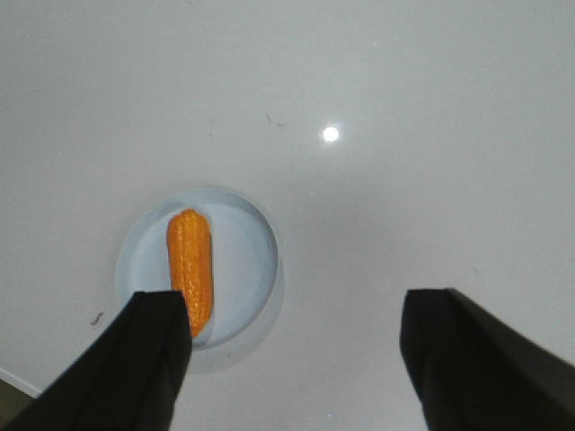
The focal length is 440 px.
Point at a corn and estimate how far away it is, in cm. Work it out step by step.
Pixel: (189, 238)
Edges: (185, 210), (199, 333)
Apparent span = sqrt((199 - 185)**2 + (333 - 210)**2) = 124 px
Actual span ~ 13.0 cm
Depth = focal length * actual span / apparent span = 440 * 13.0 / 124 = 46.1 cm
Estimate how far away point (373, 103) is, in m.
0.542
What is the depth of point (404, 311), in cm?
11.0
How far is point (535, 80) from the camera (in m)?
0.521
